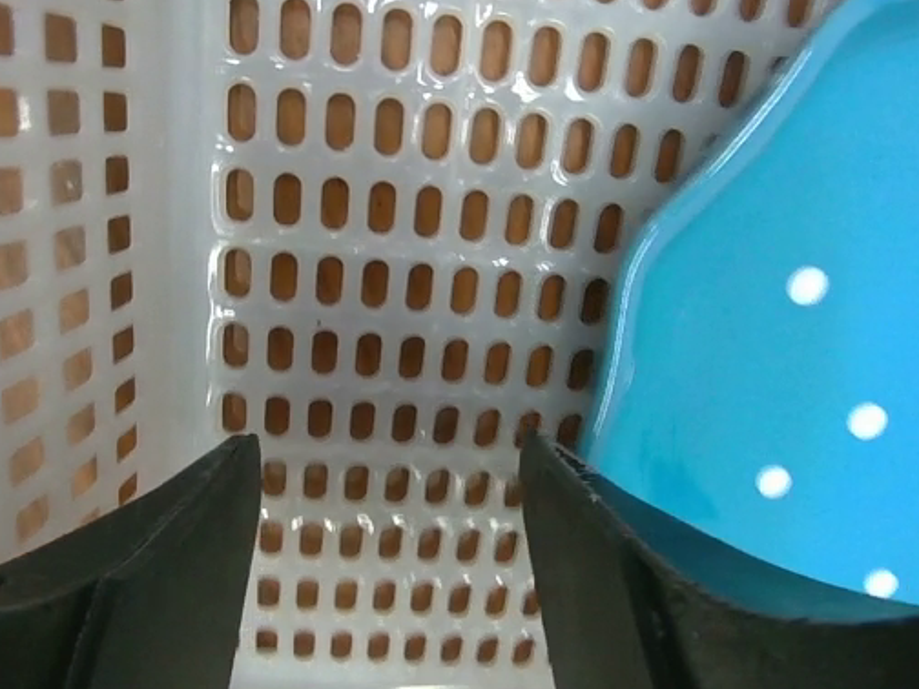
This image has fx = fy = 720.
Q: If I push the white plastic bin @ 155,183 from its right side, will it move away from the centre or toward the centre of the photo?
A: away from the centre
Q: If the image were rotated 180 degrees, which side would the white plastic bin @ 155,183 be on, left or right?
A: right
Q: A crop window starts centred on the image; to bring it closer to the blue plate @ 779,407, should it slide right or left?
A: right
